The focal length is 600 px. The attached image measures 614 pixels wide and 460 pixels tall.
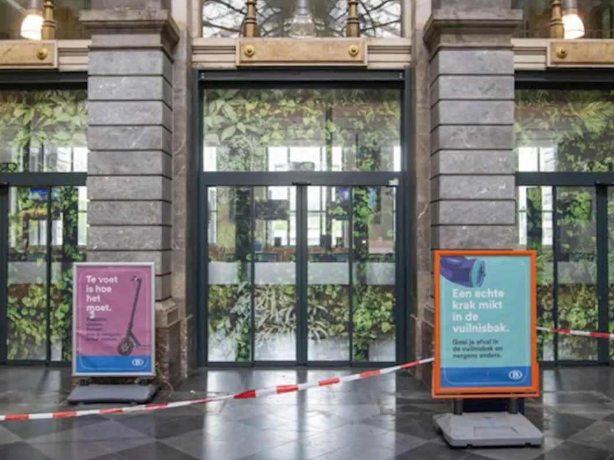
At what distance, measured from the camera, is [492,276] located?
6.24 metres

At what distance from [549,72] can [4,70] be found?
8477mm

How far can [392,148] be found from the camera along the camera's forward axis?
9760 mm

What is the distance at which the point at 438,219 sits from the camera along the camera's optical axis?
27.8 feet

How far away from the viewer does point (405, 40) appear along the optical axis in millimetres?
9369

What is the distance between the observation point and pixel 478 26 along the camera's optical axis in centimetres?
832

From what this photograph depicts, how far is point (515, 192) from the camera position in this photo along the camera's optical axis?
9600mm

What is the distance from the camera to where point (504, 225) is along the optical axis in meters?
8.35

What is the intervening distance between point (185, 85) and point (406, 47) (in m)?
3.45

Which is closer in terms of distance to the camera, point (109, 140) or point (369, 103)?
point (109, 140)

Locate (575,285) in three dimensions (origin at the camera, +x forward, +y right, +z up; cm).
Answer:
(970, 432, -89)

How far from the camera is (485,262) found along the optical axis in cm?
624

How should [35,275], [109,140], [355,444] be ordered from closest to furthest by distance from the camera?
1. [355,444]
2. [109,140]
3. [35,275]

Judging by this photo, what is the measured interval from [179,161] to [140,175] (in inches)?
32.7

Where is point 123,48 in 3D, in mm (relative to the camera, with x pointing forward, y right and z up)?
(8283, -2520, 2492)

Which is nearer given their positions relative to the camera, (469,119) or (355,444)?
(355,444)

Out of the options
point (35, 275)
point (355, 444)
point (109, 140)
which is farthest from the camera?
point (35, 275)

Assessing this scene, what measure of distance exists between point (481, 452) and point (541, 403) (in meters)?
2.07

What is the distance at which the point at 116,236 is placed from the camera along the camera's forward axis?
27.0 feet

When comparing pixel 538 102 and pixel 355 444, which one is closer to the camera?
pixel 355 444

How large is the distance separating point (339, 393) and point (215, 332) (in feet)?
8.52

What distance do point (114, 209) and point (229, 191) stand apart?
79.8 inches

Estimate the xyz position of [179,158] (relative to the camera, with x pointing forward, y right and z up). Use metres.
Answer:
(8.93, -1.88, 1.06)
